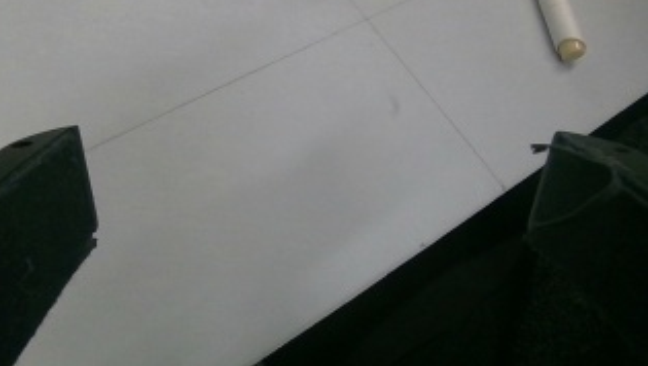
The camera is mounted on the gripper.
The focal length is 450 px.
I need to know if the spot at pixel x=430, y=52 is closer than 10 centimeters to the camera.

no

How far off is the spot at pixel x=212, y=68 from the spot at pixel x=418, y=11? No need to be exact. Reply in plain English.

Between the spot at pixel x=418, y=11 and the spot at pixel x=212, y=68, the distance is 11 centimeters.

how far away is the spot at pixel x=184, y=87 from the spot at pixel x=87, y=282
No need to be exact. Reply in plain English.

From the spot at pixel x=87, y=282 to the spot at pixel x=184, y=87 it is 9 centimeters.

